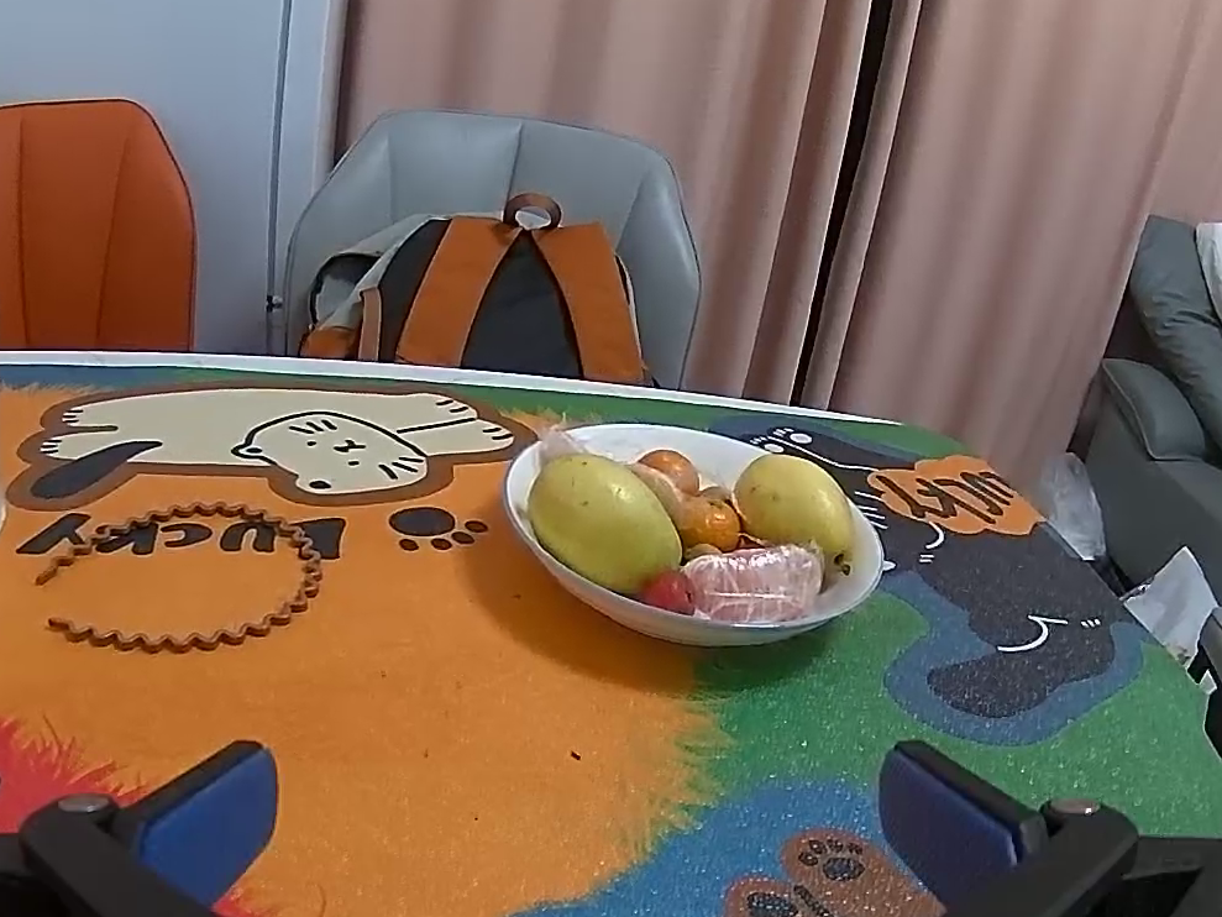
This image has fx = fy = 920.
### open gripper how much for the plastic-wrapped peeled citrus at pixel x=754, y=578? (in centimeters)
Approximately 4 cm

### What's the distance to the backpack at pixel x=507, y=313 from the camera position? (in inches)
Approximately 37 in

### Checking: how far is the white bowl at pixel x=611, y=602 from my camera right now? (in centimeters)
Approximately 41 cm

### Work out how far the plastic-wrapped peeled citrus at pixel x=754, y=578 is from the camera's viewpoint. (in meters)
Approximately 0.45 m

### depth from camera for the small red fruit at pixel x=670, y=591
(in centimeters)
Approximately 43 cm

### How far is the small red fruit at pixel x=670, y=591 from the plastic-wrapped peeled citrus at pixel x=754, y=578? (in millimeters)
Approximately 49 mm

